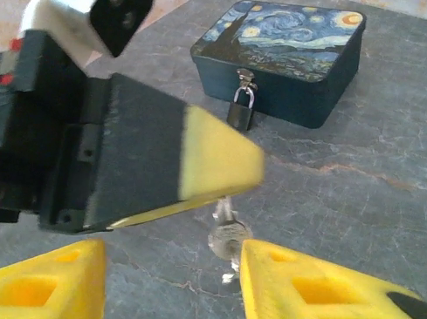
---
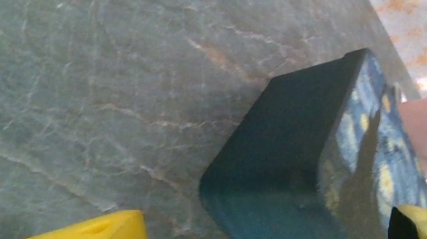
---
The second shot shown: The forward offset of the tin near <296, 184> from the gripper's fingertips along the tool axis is 4.8 cm.
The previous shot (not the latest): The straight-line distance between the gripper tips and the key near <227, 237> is 4.7 cm.
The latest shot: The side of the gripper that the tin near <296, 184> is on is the right.
